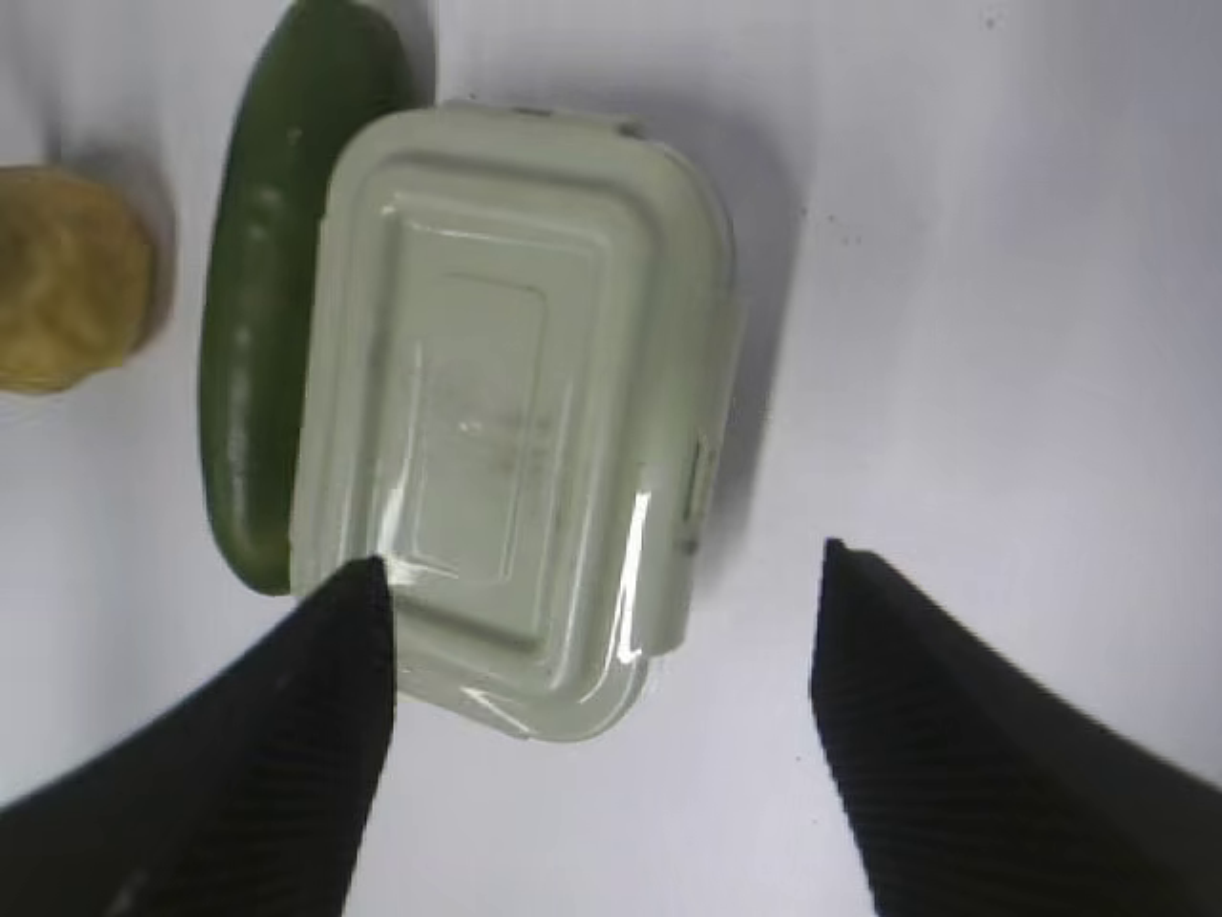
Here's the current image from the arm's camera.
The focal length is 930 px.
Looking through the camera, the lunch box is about 217 mm away.
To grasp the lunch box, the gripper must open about 107 mm.
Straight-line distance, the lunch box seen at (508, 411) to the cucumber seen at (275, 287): 87 mm.
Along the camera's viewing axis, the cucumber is 259 mm out.
